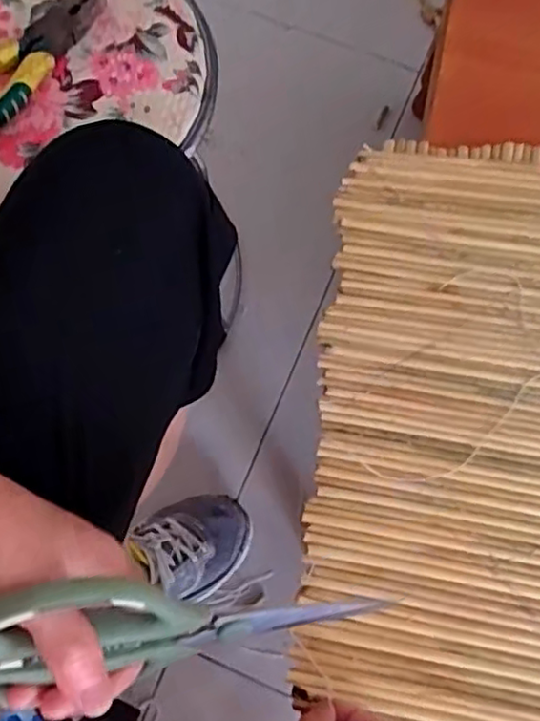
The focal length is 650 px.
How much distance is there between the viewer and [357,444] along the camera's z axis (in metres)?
0.472

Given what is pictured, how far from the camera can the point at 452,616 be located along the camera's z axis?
1.412 ft

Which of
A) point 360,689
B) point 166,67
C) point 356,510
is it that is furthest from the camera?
point 166,67

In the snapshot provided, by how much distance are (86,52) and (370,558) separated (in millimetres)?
435

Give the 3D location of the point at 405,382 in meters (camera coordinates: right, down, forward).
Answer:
(0.102, 0.017, 0.493)

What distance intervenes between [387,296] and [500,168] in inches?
6.02

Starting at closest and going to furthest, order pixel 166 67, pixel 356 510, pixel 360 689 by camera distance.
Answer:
pixel 360 689
pixel 356 510
pixel 166 67

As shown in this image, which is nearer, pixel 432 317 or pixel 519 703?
pixel 519 703

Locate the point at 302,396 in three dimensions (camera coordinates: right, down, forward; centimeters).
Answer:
(3.7, 4.2, 73.7)

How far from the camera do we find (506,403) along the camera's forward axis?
48.7cm

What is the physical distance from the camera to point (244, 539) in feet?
2.134

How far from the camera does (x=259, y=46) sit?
1.102m

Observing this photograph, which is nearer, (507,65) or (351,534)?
(351,534)

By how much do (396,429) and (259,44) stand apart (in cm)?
84.6

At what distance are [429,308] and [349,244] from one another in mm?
83

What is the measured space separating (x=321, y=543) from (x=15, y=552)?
0.778ft

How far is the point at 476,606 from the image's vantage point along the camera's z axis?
0.434 m

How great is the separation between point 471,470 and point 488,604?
0.092 meters

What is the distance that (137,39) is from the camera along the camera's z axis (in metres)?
0.519

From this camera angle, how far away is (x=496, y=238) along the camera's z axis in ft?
1.762

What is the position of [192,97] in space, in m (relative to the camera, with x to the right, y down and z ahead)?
(-0.059, -0.197, 0.504)

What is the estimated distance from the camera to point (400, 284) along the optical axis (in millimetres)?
523

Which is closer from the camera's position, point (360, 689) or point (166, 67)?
point (360, 689)
